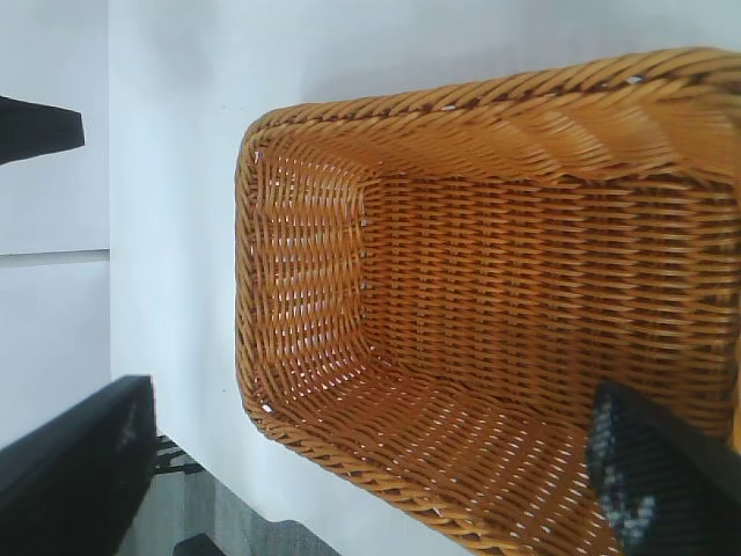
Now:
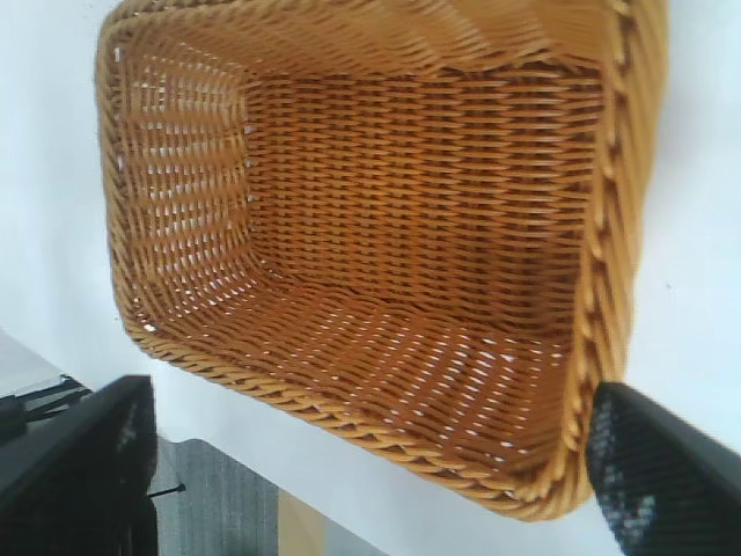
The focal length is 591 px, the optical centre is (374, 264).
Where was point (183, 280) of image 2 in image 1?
[298, 363]
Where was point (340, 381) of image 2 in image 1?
[459, 484]
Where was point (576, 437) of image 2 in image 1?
out of view
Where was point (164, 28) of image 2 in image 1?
[301, 136]
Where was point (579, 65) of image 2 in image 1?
[710, 179]
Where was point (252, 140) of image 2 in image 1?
[368, 232]
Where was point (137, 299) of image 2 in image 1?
[256, 379]
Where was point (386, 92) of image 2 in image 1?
[503, 194]
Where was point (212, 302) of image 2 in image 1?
[324, 386]
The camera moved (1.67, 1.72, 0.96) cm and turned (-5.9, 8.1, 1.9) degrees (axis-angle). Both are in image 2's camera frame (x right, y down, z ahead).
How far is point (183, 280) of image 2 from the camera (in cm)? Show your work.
In image 1: (298, 363)
Lens distortion: small
Corrected for the turn = (298, 363) rotated by (5.9, -8.1, -1.9) degrees = (215, 307)
Parallax in x = 215 - 183 = 32 px
Pixels from centre = 215 - 374 = -159 px
Depth = (focal length * move right - pixels from centre * move ahead) / parallax = (591 * 1.67 - (-159) * 0.96) / 32 = (986.97 - (-152.64)) / 32 = 1139.61 / 32 = 35.6 cm
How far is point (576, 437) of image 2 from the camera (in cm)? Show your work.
In image 1: out of view, so can't triangulate
Estimated depth: about 18.0 cm
